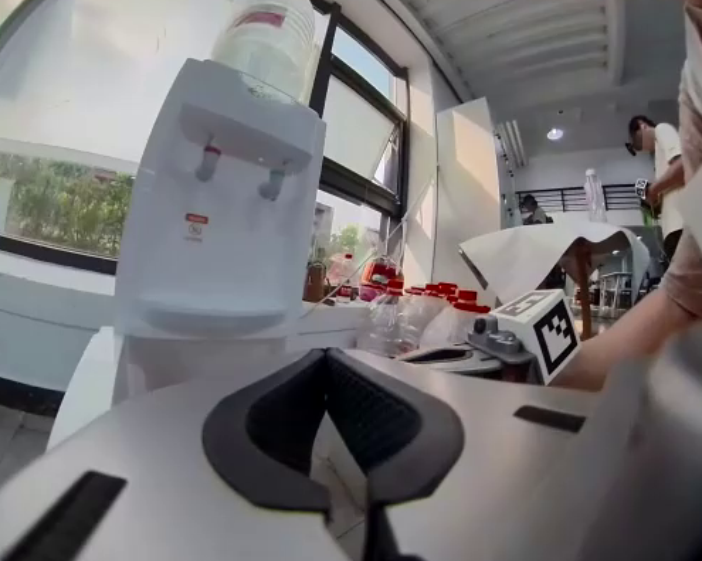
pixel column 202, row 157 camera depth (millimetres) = 244
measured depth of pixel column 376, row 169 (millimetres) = 1453
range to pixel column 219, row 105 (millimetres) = 218
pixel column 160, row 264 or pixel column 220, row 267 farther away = pixel column 220, row 267
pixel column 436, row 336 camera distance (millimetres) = 645
